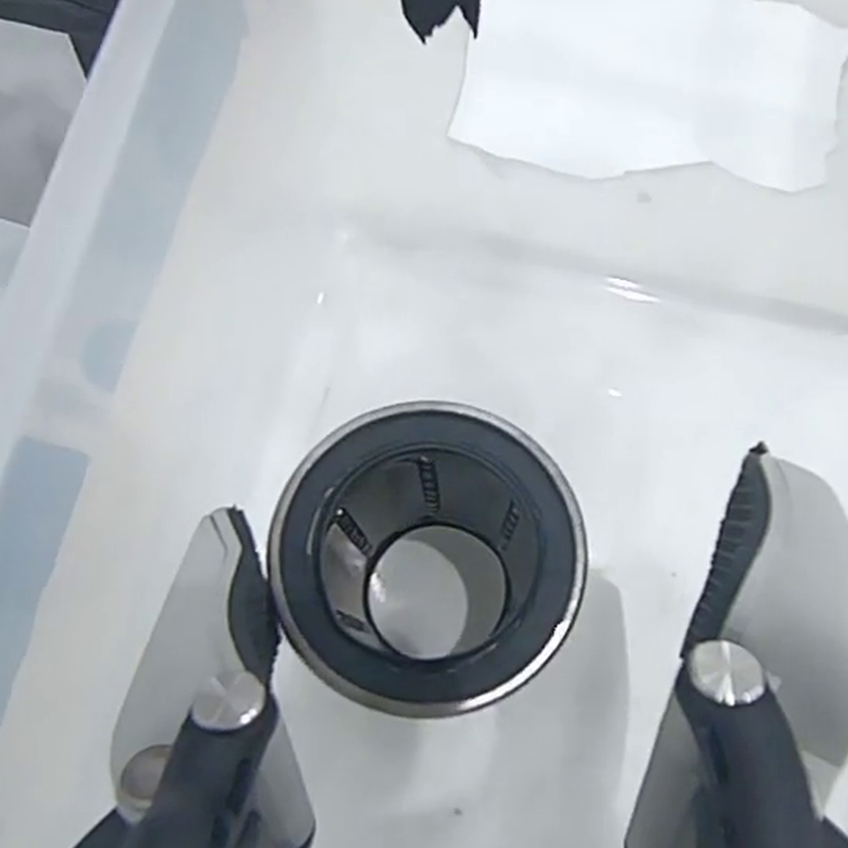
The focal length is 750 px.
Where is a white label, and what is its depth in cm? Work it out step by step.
Location: (650, 85)
Edge pixels: (478, 36), (836, 121)
Size in the image = sqrt((836 - 478)**2 + (121 - 36)**2) = 368 px
Real size ~ 7.1 cm
Depth = focal length * real size / size in the image = 750 * 7.1 / 368 = 14.5 cm
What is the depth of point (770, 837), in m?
0.072
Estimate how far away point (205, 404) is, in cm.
19.1
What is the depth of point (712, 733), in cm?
8.2
